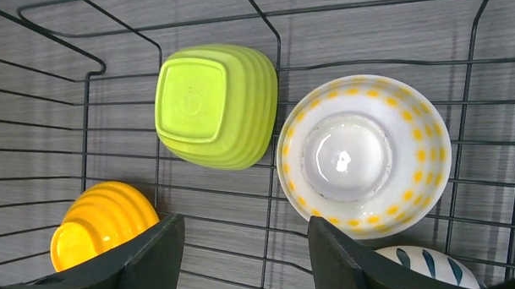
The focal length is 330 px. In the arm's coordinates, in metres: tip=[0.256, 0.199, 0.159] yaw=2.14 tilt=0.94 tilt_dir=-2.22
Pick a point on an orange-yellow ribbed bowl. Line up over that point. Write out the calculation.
Orange-yellow ribbed bowl: at (111, 213)
Where the gripper would land: (300, 208)
Offset right in the picture ≈ -0.173 m
Offset up in the picture ≈ -0.011 m
Picture right, in the arm's axes = (cos(yaw), sin(yaw)) = (cos(2.14), sin(2.14)) = (-0.539, 0.842)
Picture up, in the arm's axes = (-sin(yaw), cos(yaw)) = (-0.842, -0.539)
Move = offset right · picture right + offset up · picture up = -0.173 · (-0.539, 0.842) + (-0.011) · (-0.842, -0.539) = (0.103, -0.140) m
Target = tip + move = (0.256, 0.199) + (0.103, -0.140) = (0.359, 0.059) m
Length of the move = √(0.103² + (-0.140)²) = 0.174 m
Lined up before the move (within 0.02 m)? 0.174 ≥ 0.02, so no
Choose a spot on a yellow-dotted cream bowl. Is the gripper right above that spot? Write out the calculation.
Yellow-dotted cream bowl: at (363, 159)
Where the gripper would land: (300, 208)
Offset right in the picture ≈ 0.043 m
Offset up in the picture ≈ 0.033 m
Picture right, in the arm's axes = (cos(yaw), sin(yaw)) = (cos(2.14), sin(2.14)) = (-0.539, 0.842)
Picture up, in the arm's axes = (-sin(yaw), cos(yaw)) = (-0.842, -0.539)
Move = offset right · picture right + offset up · picture up = 0.043 · (-0.539, 0.842) + 0.033 · (-0.842, -0.539) = (-0.051, 0.018) m
Target = tip + move = (0.256, 0.199) + (-0.051, 0.018) = (0.205, 0.217) m
Length of the move = √((-0.051)² + 0.018²) = 0.054 m
Lined up (within 0.02 m)? 0.054 ≥ 0.02, so no
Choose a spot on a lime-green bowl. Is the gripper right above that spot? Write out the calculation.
Lime-green bowl: at (216, 95)
Where the gripper would land: (300, 208)
Offset right in the picture ≈ -0.056 m
Offset up in the picture ≈ 0.078 m
Picture right, in the arm's axes = (cos(yaw), sin(yaw)) = (cos(2.14), sin(2.14)) = (-0.539, 0.842)
Picture up, in the arm's axes = (-sin(yaw), cos(yaw)) = (-0.842, -0.539)
Move = offset right · picture right + offset up · picture up = -0.056 · (-0.539, 0.842) + 0.078 · (-0.842, -0.539) = (-0.035, -0.089) m
Target = tip + move = (0.256, 0.199) + (-0.035, -0.089) = (0.221, 0.110) m
Length of the move = √((-0.035)² + (-0.089)²) = 0.096 m
Lined up (within 0.02 m)? 0.096 ≥ 0.02, so no
